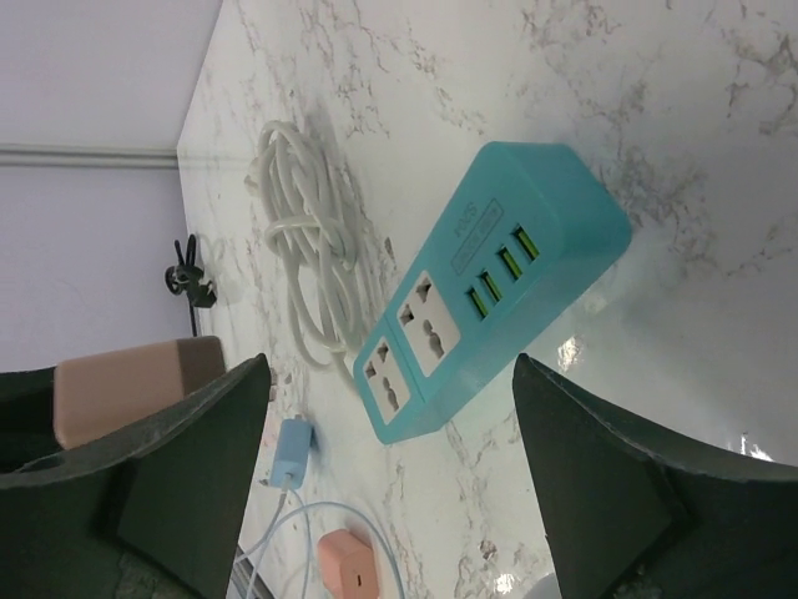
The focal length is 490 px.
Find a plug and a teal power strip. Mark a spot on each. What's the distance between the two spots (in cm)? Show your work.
Plug: pixel (292, 454), depth ≈ 39.4 cm
Teal power strip: pixel (530, 230), depth ≈ 14.7 cm
Difference across the image ≈ 19.2 cm
Depth difference = 39.4 − 14.7 = 24.7 cm
Total distance = √(difference across the image² + depth difference²) = √(19.2² + 24.7²) = 31.3 cm
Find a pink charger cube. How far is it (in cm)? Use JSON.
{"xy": [344, 558], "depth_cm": 33.7}
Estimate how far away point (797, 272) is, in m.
0.116
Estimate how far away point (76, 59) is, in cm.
57.6
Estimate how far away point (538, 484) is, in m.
0.124
